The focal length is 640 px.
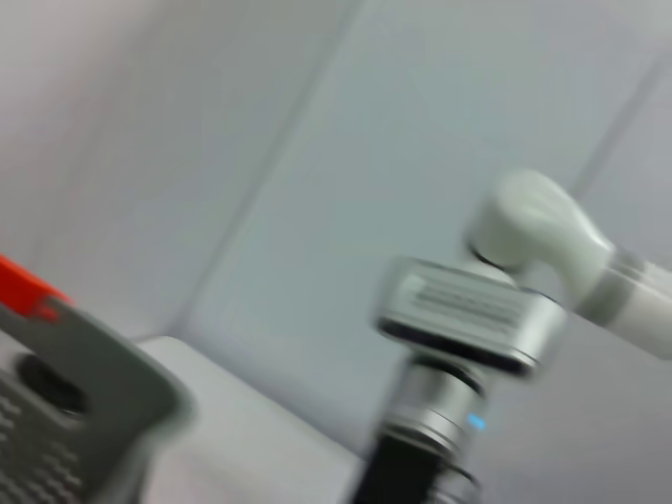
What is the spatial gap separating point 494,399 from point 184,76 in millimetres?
545

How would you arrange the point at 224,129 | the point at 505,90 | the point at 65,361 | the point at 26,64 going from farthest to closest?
1. the point at 505,90
2. the point at 224,129
3. the point at 26,64
4. the point at 65,361

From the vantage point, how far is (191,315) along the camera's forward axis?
93.6 centimetres

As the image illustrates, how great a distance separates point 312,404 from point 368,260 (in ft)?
0.711

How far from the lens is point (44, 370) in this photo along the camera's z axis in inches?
17.51

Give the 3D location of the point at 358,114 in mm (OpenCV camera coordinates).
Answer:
(41, -194, 878)

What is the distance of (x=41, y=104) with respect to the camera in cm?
47.2

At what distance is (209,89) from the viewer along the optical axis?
26.08 inches

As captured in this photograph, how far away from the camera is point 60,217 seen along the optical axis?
55.6cm

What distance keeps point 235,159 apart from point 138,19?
0.944ft

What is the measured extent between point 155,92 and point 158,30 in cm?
5.6

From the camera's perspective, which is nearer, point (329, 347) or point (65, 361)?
point (65, 361)

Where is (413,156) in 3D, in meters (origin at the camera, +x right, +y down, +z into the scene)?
(0.113, -0.133, 0.859)

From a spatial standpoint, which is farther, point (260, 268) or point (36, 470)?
point (260, 268)

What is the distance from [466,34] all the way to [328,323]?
0.427 m

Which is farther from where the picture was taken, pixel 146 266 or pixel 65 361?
pixel 146 266

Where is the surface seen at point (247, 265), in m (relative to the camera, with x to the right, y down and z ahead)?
(-0.118, 0.013, 0.923)

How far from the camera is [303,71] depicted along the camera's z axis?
84.3 centimetres

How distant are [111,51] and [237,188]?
360mm

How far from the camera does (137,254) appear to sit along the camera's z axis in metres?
0.701

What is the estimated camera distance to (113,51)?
51.0cm

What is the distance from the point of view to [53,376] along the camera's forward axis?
44.6 centimetres

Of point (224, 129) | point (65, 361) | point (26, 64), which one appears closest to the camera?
point (65, 361)
